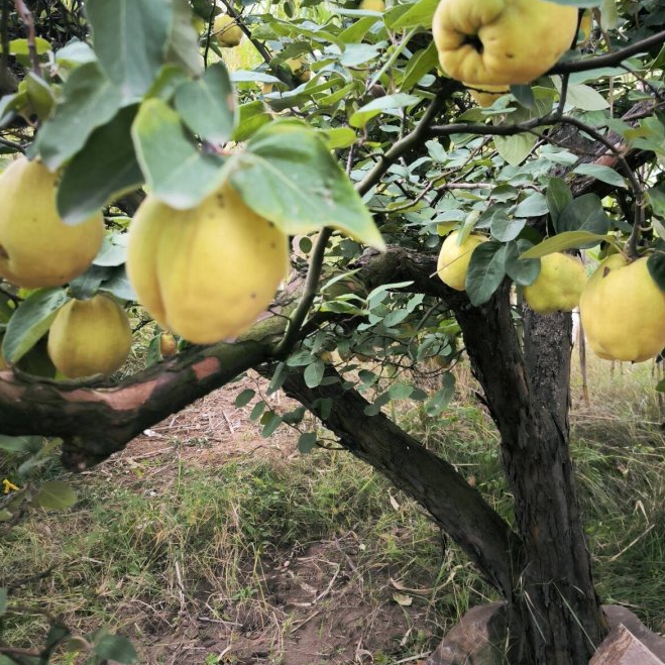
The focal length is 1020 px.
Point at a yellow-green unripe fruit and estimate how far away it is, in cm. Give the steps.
Pixel: (205, 266)
Endpoints: (127, 253), (284, 276)
Span in pixels = √((284 - 127)² + (276 - 253)²) = 159 px
Actual span ≈ 8.9 cm
Distance from the camera = focal length × actual span / span in pixels = 1020 × 8.9 / 159 = 57.1 cm
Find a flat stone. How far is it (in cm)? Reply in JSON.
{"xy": [621, 664], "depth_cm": 165.2}
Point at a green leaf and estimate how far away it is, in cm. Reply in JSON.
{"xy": [128, 17], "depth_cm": 52.1}
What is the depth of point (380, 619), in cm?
242.2
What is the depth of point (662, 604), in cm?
227.5
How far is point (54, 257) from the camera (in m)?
0.673
